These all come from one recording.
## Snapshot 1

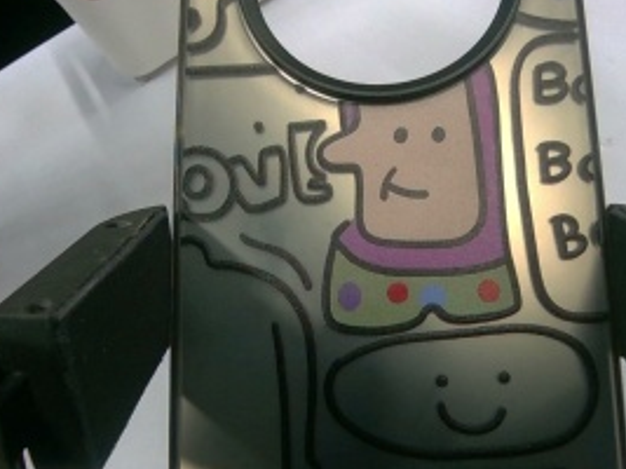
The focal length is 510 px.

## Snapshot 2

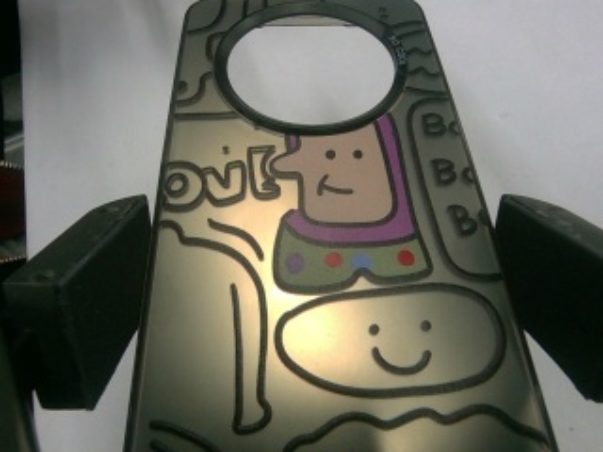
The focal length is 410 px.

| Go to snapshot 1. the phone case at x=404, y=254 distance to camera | 9.1 centimeters. |
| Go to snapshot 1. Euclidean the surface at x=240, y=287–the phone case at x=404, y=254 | 3.0 centimeters. |
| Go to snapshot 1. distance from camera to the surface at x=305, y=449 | 8.9 centimeters. |
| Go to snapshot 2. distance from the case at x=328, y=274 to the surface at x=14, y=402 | 5.1 centimeters. |
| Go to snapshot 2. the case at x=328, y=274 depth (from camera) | 7.8 centimeters. |
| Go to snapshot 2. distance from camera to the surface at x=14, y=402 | 4.7 centimeters. |
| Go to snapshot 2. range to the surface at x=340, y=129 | 9.5 centimeters. |
